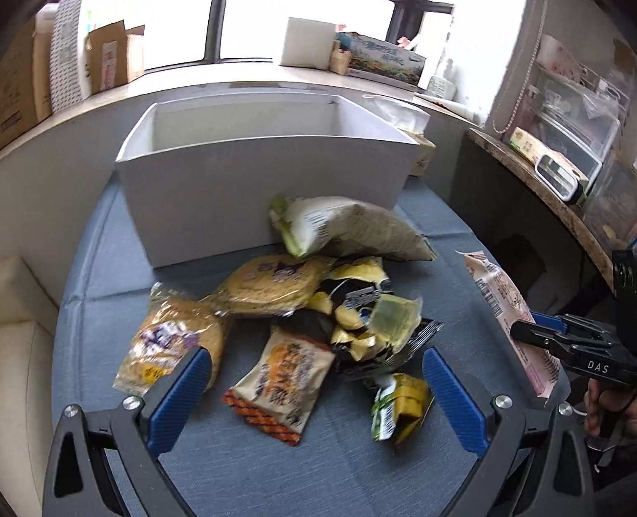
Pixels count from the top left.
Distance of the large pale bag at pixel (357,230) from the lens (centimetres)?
22.2 cm

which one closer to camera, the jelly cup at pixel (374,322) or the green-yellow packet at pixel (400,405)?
The green-yellow packet

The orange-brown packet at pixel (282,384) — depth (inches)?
6.1 in

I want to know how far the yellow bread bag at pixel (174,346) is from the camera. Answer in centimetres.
15.6 cm

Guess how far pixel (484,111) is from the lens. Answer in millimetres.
555 mm

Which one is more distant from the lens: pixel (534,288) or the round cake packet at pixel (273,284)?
Pixel (534,288)

